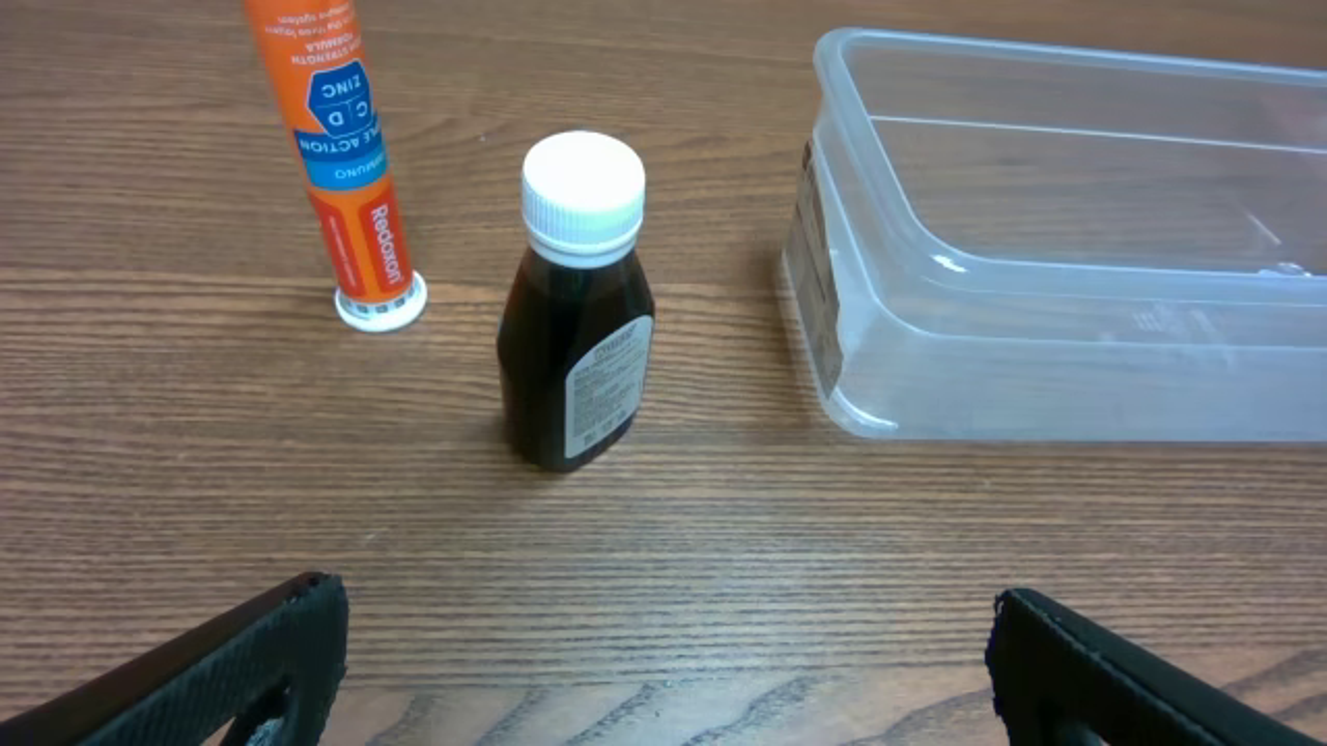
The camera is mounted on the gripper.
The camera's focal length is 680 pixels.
Which side of the white cap at (583, 175), right or left in the image, would need padding to protect it from a sideways knock against the orange tube? left
If the picture were rotated 270 degrees clockwise, would the white cap at (583, 175) appear above or below the orange tube? above
